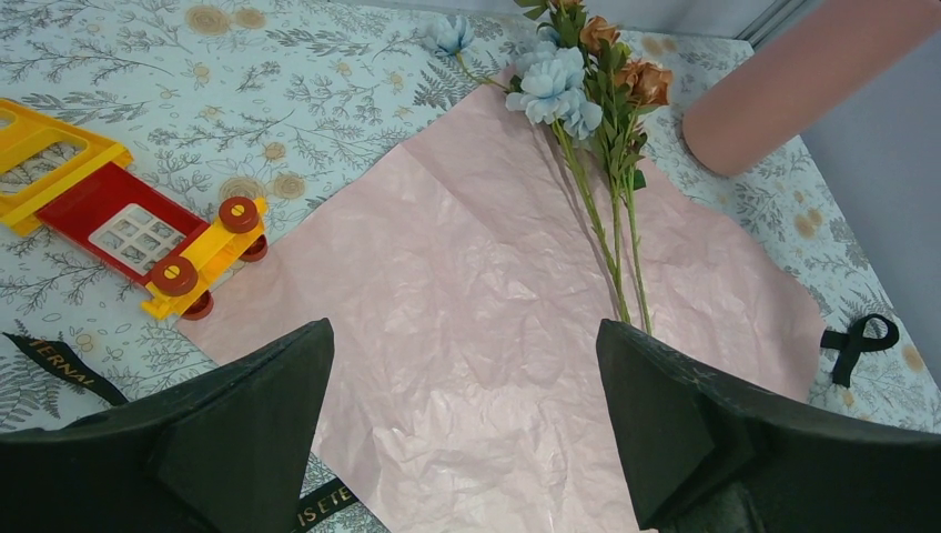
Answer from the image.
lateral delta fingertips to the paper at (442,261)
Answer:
2.8cm to the left.
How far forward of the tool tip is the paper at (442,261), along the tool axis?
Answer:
22.6cm along the approach axis.
